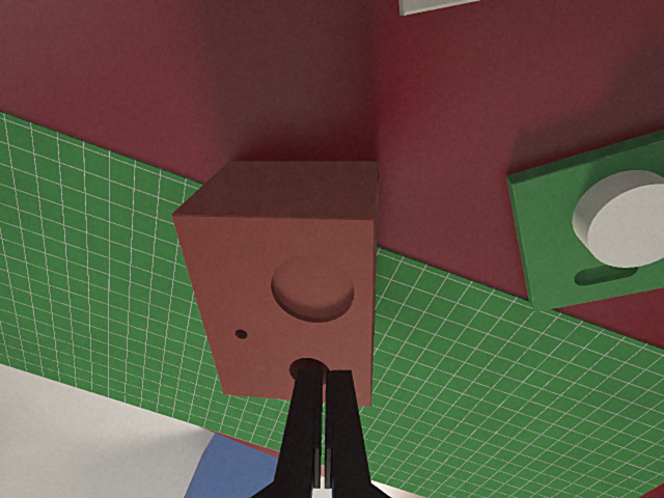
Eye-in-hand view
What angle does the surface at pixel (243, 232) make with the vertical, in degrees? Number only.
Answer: 90
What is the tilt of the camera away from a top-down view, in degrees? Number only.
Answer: 32
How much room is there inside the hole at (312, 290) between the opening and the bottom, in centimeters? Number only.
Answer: 0.3
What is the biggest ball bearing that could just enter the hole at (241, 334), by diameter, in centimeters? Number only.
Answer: 0.6
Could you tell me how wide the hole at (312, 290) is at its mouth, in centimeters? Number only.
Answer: 3.3
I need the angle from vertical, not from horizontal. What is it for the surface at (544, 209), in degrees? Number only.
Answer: 90
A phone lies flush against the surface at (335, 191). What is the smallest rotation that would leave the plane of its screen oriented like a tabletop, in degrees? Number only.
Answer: 90
